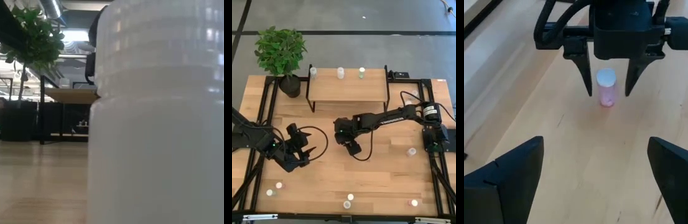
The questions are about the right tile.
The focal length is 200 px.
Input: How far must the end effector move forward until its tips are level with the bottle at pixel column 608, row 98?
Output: 19.0 cm
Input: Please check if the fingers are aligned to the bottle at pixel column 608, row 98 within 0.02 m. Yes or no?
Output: no
